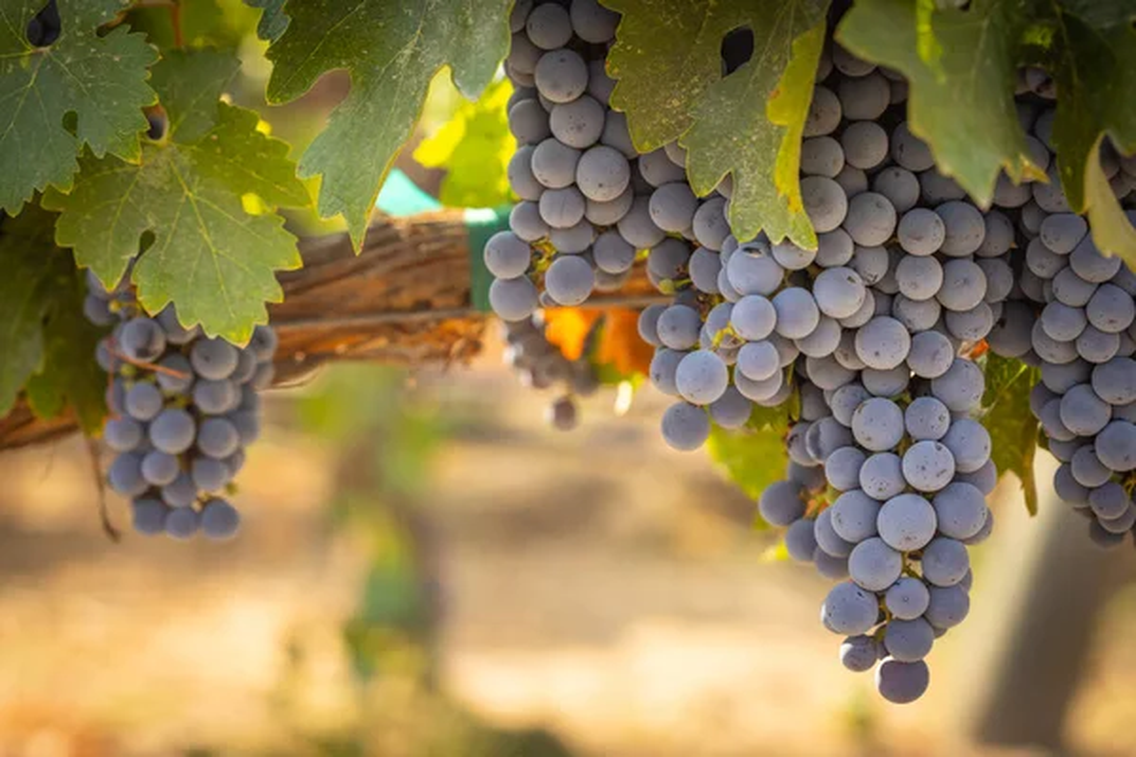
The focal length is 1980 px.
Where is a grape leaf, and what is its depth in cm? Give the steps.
Position in the image: (188, 207)
Opposite edges: (180, 55), (207, 332)
Size in the image = sqrt((207 - 180)^2 + (332 - 55)^2) = 278 px
True size ≈ 10.7 cm
Distance from the camera = focal length * true size / size in the image = 1980 * 10.7 / 278 = 76.2 cm
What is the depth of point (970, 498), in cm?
66.7
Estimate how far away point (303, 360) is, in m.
0.96
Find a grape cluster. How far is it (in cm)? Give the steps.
Position in the image: (177, 413)
Opposite edges: (127, 275), (205, 536)
Size in the image = sqrt((205 - 127)^2 + (536 - 275)^2) = 272 px
True size ≈ 11.7 cm
Distance from the camera = focal length * true size / size in the image = 1980 * 11.7 / 272 = 85.2 cm
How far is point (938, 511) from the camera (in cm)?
66.9
